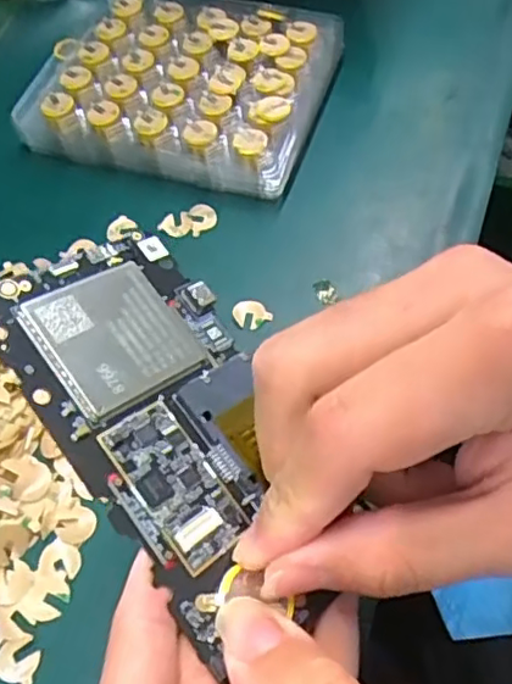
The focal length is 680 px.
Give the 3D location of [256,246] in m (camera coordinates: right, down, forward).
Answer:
(0.000, -0.053, 0.377)

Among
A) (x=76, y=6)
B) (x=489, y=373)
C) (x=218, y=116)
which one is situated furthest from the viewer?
(x=76, y=6)

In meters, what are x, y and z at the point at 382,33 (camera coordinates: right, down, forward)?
(0.090, -0.219, 0.469)

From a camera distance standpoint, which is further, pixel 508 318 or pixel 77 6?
pixel 77 6

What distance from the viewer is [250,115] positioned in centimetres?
39.3

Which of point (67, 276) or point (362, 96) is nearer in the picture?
point (67, 276)

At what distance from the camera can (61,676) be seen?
28.2 cm

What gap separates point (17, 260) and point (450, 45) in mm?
318

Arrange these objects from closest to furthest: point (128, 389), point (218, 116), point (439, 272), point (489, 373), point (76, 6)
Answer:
1. point (489, 373)
2. point (439, 272)
3. point (128, 389)
4. point (218, 116)
5. point (76, 6)

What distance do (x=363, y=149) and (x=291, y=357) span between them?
27.9 cm

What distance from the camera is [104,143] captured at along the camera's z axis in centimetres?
40.3

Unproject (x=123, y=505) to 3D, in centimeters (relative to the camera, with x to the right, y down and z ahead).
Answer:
(-3.4, 4.2, 17.9)

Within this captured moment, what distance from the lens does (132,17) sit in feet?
1.473

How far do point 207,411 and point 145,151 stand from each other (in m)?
0.244

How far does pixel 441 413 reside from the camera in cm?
14.8

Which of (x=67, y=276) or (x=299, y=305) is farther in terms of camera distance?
(x=299, y=305)

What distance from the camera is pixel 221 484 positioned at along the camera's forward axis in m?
0.192

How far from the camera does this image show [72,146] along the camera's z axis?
16.22 inches

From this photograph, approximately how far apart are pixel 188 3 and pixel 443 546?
41.3cm

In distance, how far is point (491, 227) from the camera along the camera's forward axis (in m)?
0.585

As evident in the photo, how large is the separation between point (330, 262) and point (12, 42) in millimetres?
302

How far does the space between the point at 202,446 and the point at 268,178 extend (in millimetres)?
224

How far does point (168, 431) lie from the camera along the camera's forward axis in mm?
195
